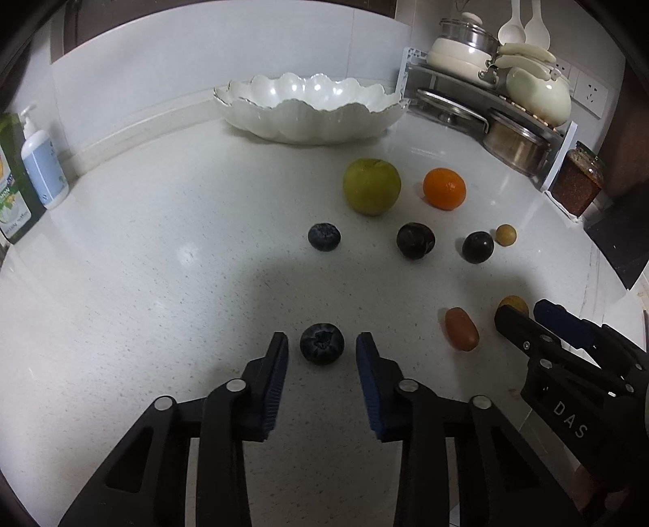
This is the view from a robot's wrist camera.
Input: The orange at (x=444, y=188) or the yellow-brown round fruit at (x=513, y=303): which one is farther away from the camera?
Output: orange
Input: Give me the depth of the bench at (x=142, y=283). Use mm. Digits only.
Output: 146
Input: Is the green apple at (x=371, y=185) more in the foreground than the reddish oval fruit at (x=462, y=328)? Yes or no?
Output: No
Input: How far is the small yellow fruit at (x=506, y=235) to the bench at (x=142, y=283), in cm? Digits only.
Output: 31.4
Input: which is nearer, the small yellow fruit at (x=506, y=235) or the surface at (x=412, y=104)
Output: small yellow fruit at (x=506, y=235)
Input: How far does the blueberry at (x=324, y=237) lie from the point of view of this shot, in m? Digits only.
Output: 0.168
